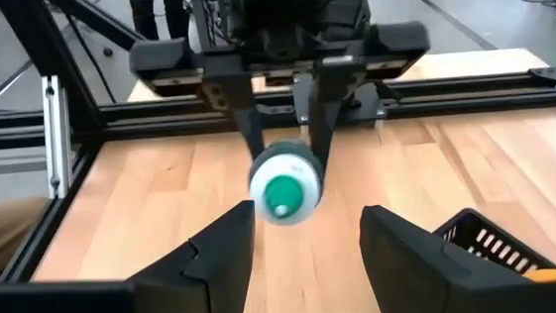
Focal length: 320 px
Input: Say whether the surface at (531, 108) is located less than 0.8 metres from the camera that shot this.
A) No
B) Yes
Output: B
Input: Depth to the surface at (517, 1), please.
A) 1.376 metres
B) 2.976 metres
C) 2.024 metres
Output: B
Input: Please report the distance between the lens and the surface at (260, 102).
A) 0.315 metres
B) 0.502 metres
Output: B
